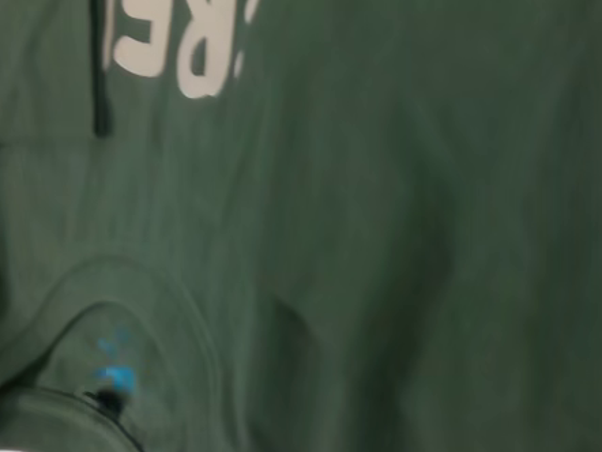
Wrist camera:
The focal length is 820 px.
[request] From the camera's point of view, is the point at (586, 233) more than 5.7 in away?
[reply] Yes
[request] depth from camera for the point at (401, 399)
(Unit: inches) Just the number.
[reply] 8.9
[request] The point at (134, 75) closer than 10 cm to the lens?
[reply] No
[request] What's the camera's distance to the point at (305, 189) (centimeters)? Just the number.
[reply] 25.2
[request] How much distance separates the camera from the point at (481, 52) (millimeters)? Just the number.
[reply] 207
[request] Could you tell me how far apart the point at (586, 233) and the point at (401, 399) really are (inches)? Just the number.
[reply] 2.8
